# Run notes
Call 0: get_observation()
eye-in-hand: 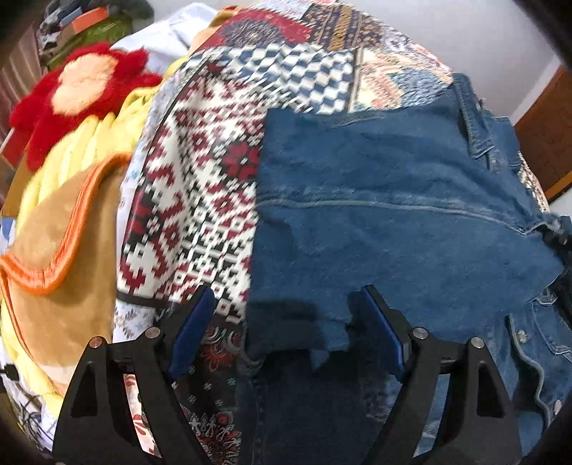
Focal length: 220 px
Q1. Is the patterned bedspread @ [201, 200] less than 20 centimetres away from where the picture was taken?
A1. yes

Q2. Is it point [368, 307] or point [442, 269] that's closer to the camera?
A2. point [368, 307]

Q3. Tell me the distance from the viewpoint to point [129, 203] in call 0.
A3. 11.0 centimetres

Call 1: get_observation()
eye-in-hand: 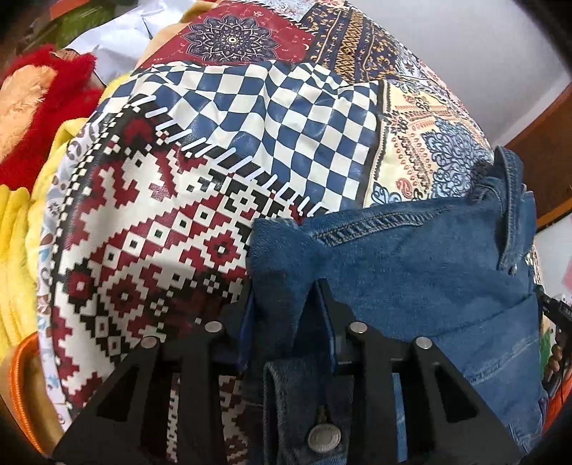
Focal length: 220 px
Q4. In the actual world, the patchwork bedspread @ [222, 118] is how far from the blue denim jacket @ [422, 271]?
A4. 15.2 centimetres

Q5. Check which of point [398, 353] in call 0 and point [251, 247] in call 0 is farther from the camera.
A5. point [251, 247] in call 0

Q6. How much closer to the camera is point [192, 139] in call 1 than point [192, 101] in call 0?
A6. 4.0 centimetres

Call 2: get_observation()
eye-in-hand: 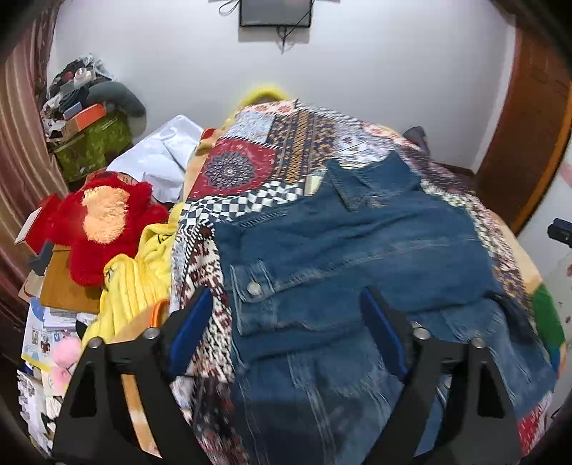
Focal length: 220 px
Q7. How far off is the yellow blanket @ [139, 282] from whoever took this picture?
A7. 25.4 centimetres

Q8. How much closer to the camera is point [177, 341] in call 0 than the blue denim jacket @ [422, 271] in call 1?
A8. 5.1 centimetres

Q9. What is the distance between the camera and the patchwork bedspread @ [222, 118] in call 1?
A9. 11.1 centimetres

